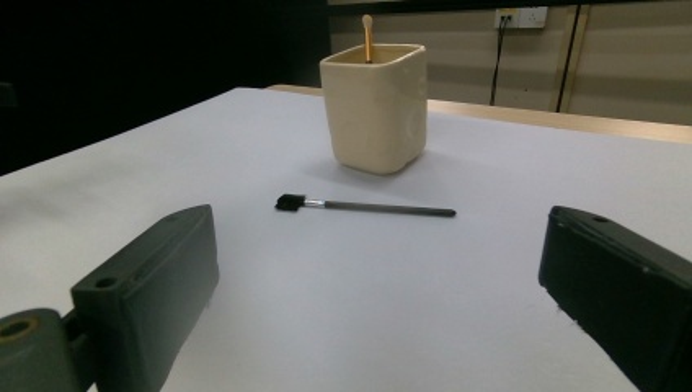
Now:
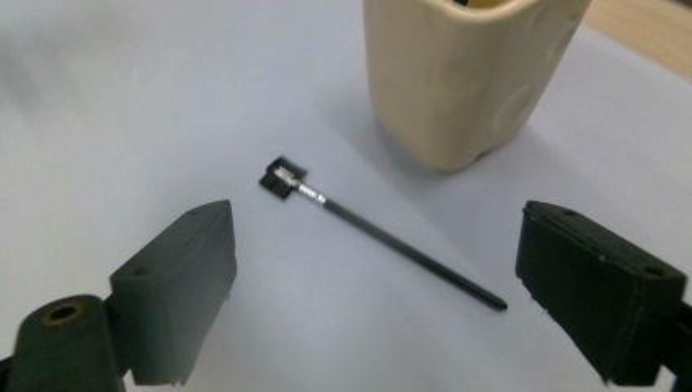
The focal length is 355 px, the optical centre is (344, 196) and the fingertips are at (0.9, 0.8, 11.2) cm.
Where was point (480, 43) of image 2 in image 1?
[385, 79]
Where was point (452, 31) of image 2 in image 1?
[372, 75]
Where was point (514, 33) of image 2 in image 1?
[398, 74]
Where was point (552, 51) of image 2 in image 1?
[419, 91]
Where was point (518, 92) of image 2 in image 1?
[413, 111]
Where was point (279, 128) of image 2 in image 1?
[275, 183]
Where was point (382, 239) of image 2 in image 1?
[369, 209]
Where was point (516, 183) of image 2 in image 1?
[435, 172]
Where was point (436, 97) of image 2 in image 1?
[374, 119]
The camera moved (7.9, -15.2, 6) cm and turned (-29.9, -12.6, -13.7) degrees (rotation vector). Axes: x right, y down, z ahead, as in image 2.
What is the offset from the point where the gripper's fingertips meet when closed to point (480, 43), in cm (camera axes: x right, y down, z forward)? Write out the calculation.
Same point in image 1: (385, 79)
Lens distortion: small
Without the rotation = (385, 79) rotated by (29.9, 12.6, 13.7) degrees = (577, -186)
Parallax in y = -186 − 43 = -229 px
Pixels from centre = -186 − 196 = -382 px
Depth = (focal length × move down − pixels from centre × move ahead) / parallax = (355 × (-15.2) − (-382) × 6) / (-229) = (-5396 − (-2292)) / (-229) = -3104 / (-229) = 13.6 cm
Right of the camera = (x − centre x) × depth / focal length = (480 − 344) × 13.6 / 355 = 5.2 cm
Down from the camera = (y − centre y) × depth / focal length = (43 − 196) × 13.6 / 355 = -5.9 cm
Offset = (right, down, depth) − fingertips = (5.2, -5.9, 13.6) − (0.9, 0.8, 11.2) = (4.3, -6.7, 2.4) cm
Is that point where the fingertips would close? no
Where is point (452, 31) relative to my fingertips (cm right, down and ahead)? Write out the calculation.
Same point in image 1: (372, 75)
Lens distortion: small
Without the rotation = (372, 75) rotated by (29.9, 12.6, 13.7) degrees = (559, -197)
Parallax in y = -197 − 31 = -228 px
Pixels from centre = -197 − 196 = -393 px
Depth = (focal length × move down − pixels from centre × move ahead) / parallax = (355 × (-15.2) − (-393) × 6) / (-228) = (-5396 − (-2358)) / (-228) = -3038 / (-228) = 13.3 cm
Right of the camera = (x − centre x) × depth / focal length = (452 − 344) × 13.3 / 355 = 4.0 cm
Down from the camera = (y − centre y) × depth / focal length = (31 − 196) × 13.3 / 355 = -6.2 cm
Offset = (right, down, depth) − fingertips = (4.0, -6.2, 13.3) − (0.9, 0.8, 11.2) = (3.1, -7.0, 2.1) cm
Is that point where the fingertips would close? no
